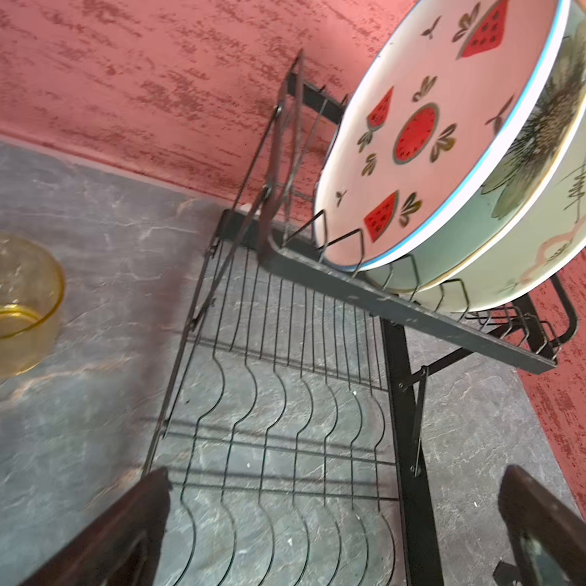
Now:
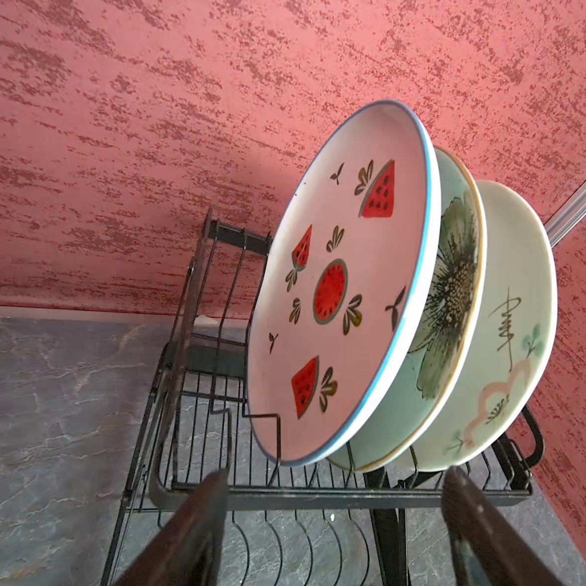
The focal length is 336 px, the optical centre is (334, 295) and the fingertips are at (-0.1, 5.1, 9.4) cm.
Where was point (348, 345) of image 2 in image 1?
[435, 169]
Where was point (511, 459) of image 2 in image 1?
[544, 334]
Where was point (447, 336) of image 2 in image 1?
[534, 164]
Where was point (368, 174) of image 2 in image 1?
[472, 18]
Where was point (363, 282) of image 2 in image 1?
[458, 113]
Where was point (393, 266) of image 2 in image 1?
[500, 84]
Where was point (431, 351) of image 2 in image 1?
[512, 184]
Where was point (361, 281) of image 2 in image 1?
[456, 112]
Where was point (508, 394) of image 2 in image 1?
[571, 239]
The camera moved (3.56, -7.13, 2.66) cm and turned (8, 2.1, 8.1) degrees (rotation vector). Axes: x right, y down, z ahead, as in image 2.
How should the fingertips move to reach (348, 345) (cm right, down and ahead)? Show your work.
Match in image 1: (435, 169)
Lens distortion: small, but non-square pixels can throw off triangulation
Depth ≈ 17.3 cm
Right of the camera ≈ 0.7 cm
Down from the camera ≈ 2.4 cm
From the fingertips = (right, down, depth) - fingertips = (0.7, 2.4, 17.3) - (-0.1, 5.1, 9.4) = (0.8, -2.7, 7.9) cm
Between the fingers? no
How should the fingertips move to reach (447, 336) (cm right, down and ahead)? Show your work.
Match in image 1: (534, 164)
Lens distortion: small, but non-square pixels can throw off triangulation
Depth ≈ 15.7 cm
Right of the camera = (x - centre x) × depth / focal length = (447 - 334) × 15.7 / 336 = 5.3 cm
Down from the camera = (y - centre y) × depth / focal length = (336 - 295) × 15.7 / 336 = 1.9 cm
From the fingertips = (right, down, depth) - fingertips = (5.3, 1.9, 15.7) - (-0.1, 5.1, 9.4) = (5.4, -3.2, 6.3) cm
Between the fingers? no
